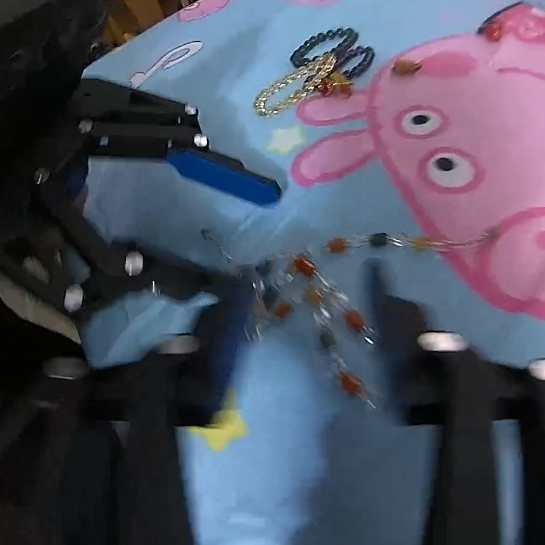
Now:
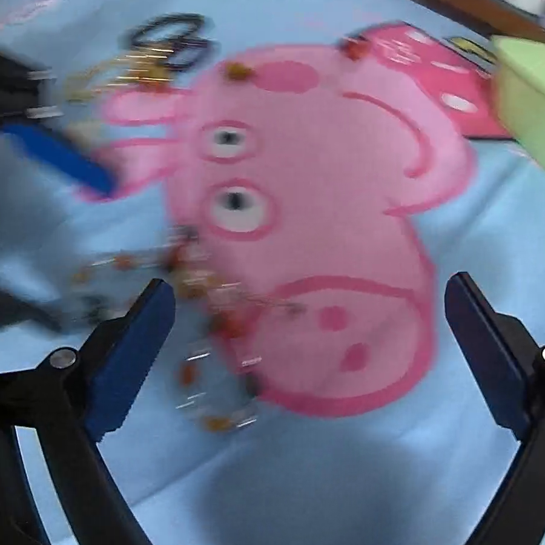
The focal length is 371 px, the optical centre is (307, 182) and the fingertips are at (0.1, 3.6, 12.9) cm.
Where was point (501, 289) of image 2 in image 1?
out of view
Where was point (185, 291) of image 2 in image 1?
[424, 238]
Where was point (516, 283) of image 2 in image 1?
out of view
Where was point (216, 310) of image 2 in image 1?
[454, 248]
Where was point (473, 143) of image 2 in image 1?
out of view
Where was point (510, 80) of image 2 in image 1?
out of view
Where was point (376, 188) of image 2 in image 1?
out of view
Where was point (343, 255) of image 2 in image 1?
[540, 192]
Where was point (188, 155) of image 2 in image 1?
[390, 137]
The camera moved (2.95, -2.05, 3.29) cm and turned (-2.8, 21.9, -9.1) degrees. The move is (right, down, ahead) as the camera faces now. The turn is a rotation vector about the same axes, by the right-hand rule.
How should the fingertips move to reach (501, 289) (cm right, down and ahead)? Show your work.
In image 1: out of view, so can't triangulate
Depth by eye ≈ 14.0 cm
Right of the camera ≈ 8.4 cm
Down from the camera ≈ 4.6 cm
Offset = (right, down, depth) − fingertips = (8.4, 4.6, 14.0) − (0.1, 3.6, 12.9) = (8.3, 1.0, 1.1) cm
Between the fingers? no
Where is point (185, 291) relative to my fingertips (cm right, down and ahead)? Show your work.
In image 1: (424, 238)
Lens distortion: too large to triangulate
Depth by eye ≈ 12.4 cm
Right of the camera ≈ -4.4 cm
Down from the camera ≈ 3.9 cm
Offset = (right, down, depth) − fingertips = (-4.4, 3.9, 12.4) − (0.1, 3.6, 12.9) = (-4.5, 0.3, -0.5) cm
Between the fingers? maybe
